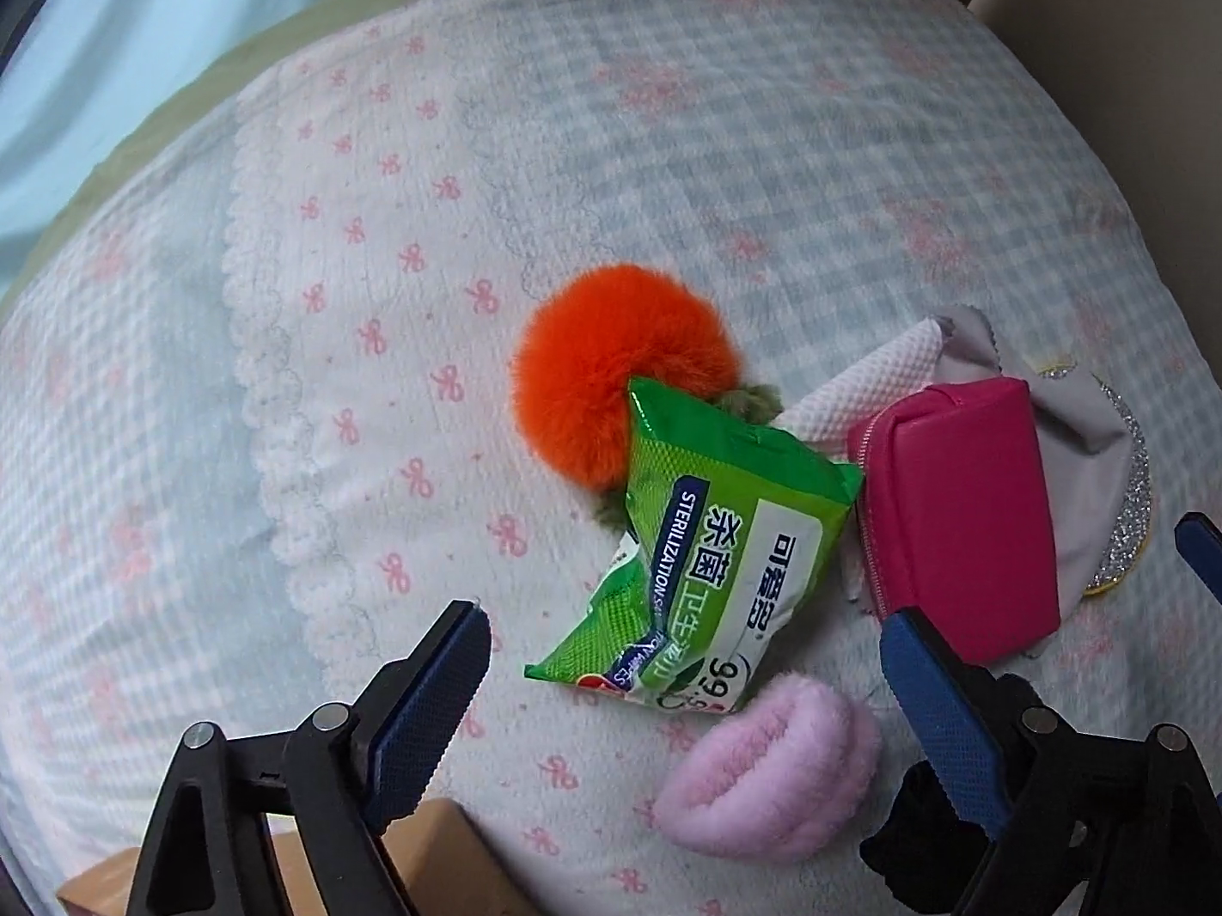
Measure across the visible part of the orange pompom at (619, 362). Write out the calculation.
Actual size ≈ 6.5 cm
Endpoints: (528, 442), (696, 295)
Size in pixels = √((696 - 528)² + (442 - 295)²) = 223 px
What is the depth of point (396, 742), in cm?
6.6
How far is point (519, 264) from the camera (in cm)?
19.3
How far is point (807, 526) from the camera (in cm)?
14.3
